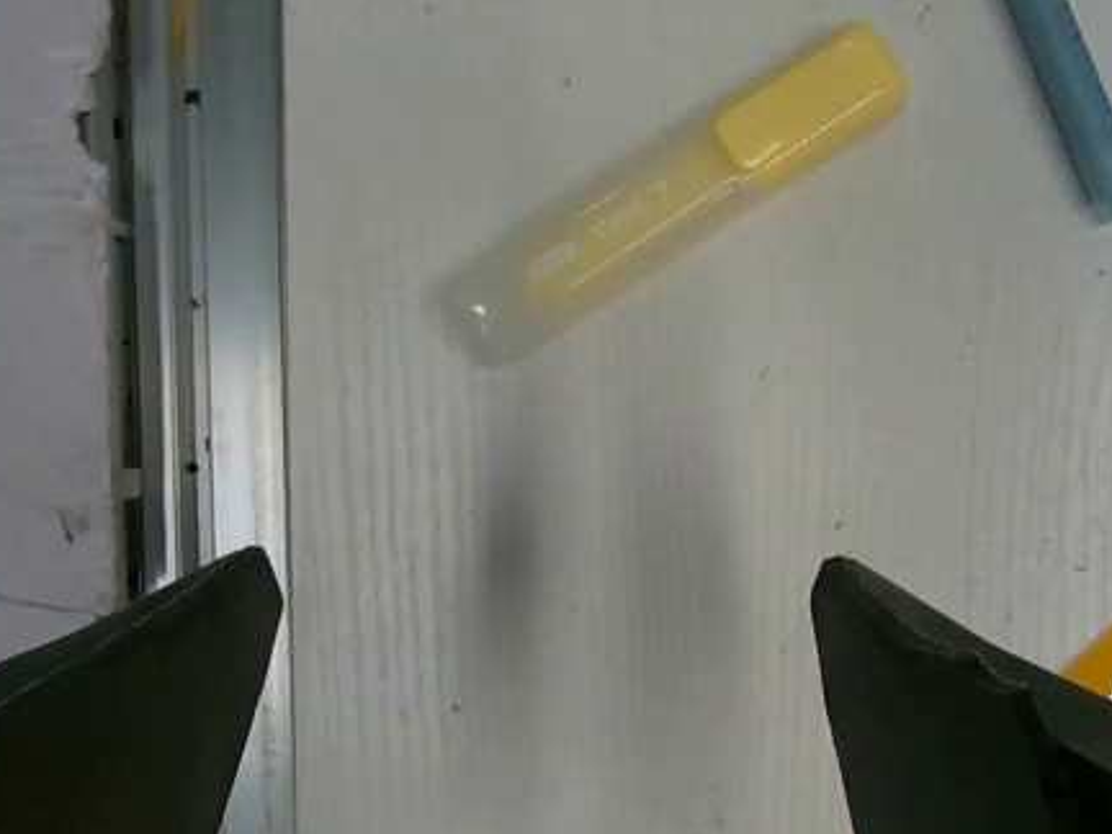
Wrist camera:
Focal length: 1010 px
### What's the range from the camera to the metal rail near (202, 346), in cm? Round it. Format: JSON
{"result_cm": 26}

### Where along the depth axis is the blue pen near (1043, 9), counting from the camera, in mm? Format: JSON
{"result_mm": 230}

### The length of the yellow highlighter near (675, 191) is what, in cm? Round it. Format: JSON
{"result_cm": 12}

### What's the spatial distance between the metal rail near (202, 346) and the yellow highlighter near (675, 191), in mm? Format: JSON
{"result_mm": 125}

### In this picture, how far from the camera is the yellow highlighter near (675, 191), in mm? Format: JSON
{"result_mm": 230}

